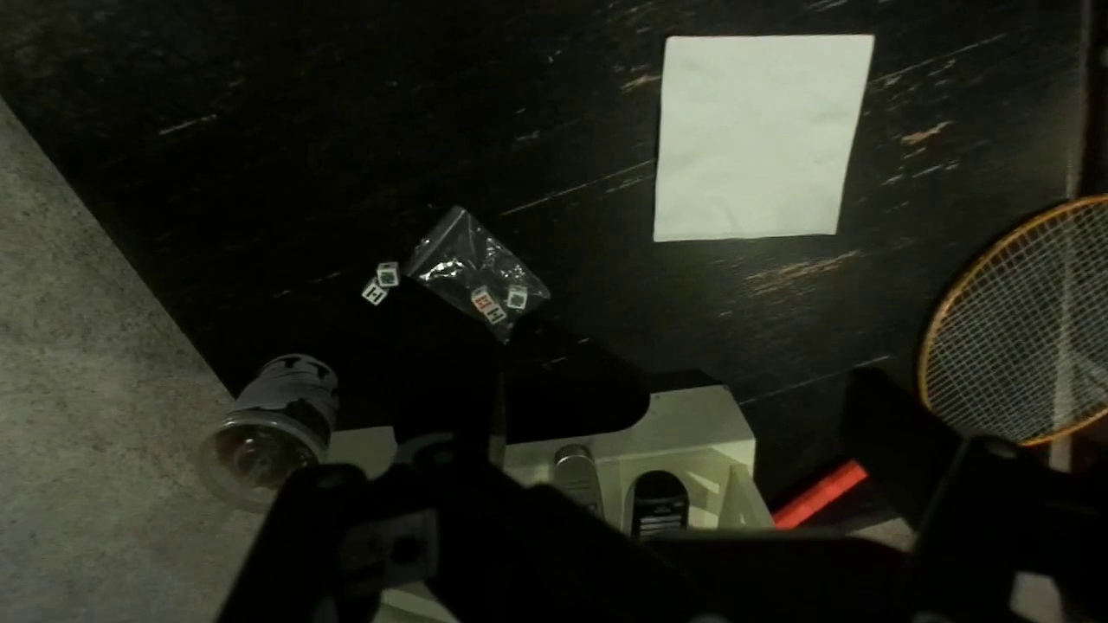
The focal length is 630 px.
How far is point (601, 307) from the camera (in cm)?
58.8
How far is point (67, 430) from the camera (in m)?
1.193
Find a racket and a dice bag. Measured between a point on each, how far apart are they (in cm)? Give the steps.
Racket: at (1021, 328), depth ~ 61.5 cm
Dice bag: at (477, 269), depth ~ 56.1 cm
Offset across the image ~ 52.2 cm
Depth offset = 61.5 - 56.1 = 5.4 cm
Total distance = sqrt(offset across the image**2 + depth offset**2) = sqrt(52.2**2 + 5.4**2) = 52.5 cm
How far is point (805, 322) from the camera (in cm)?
60.7
